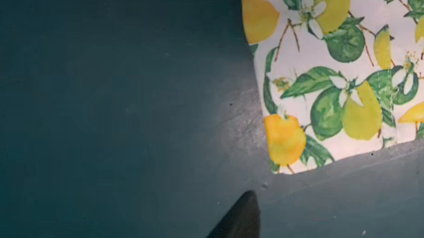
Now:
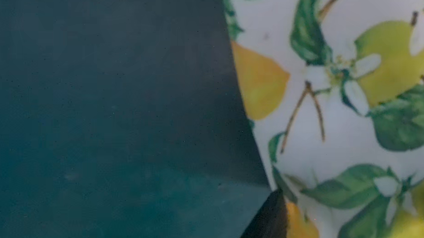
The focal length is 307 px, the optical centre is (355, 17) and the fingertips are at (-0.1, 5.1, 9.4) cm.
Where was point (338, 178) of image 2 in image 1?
[307, 73]
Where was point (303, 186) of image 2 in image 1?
[286, 83]
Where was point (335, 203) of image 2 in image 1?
[307, 89]
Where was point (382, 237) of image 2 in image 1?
[338, 112]
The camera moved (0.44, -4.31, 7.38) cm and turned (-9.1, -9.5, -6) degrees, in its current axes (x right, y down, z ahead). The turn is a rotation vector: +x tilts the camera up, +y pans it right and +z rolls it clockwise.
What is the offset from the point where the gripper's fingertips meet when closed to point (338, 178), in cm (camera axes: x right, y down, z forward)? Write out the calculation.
In image 1: (307, 73)
Lens distortion: small
Without the rotation = (307, 73) rotated by (9.1, 9.5, 6) degrees = (356, 21)
Shift in y = 21 - 178 = -157 px
Pixels from centre = 21 - 17 = 4 px
Depth = (focal length * move down - pixels from centre * move ahead) / shift = (307 * (-4.31) - 4 * 7.38) / (-157) = (-1323.17 - 29.52) / (-157) = -1352.69 / (-157) = 8.6 cm
Right of the camera ~ -0.5 cm
Down from the camera ~ 4.2 cm
Offset = (right, down, depth) - fingertips = (-0.5, 4.2, 8.6) - (-0.1, 5.1, 9.4) = (-0.4, -0.9, -0.8) cm
Between the fingers? maybe
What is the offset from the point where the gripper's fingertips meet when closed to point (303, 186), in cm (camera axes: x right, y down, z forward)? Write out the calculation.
In image 1: (286, 83)
Lens distortion: small
Without the rotation = (286, 83) rotated by (9.1, 9.5, 6) degrees = (335, 28)
Shift in y = 28 - 186 = -158 px
Pixels from centre = 28 - 17 = 11 px
Depth = (focal length * move down - pixels from centre * move ahead) / shift = (307 * (-4.31) - 11 * 7.38) / (-158) = (-1323.17 - 81.18) / (-158) = -1404.35 / (-158) = 8.9 cm
Right of the camera ~ -1.5 cm
Down from the camera ~ 4.5 cm
Offset = (right, down, depth) - fingertips = (-1.5, 4.5, 8.9) - (-0.1, 5.1, 9.4) = (-1.4, -0.6, -0.5) cm
Between the fingers? yes
